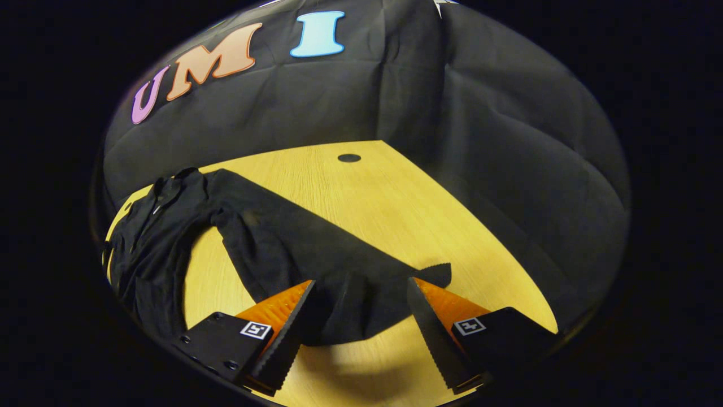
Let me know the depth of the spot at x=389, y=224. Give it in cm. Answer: About 21.8 cm.
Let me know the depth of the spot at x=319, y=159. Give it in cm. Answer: About 36.7 cm.
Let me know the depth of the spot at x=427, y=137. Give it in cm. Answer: About 62.9 cm.
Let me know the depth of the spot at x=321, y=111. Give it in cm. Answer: About 45.4 cm.
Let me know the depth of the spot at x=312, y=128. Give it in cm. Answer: About 48.4 cm.
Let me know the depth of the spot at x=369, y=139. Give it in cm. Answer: About 56.0 cm.
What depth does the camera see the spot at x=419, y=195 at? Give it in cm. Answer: About 26.5 cm.
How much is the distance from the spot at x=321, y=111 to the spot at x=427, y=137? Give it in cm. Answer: About 41.8 cm.
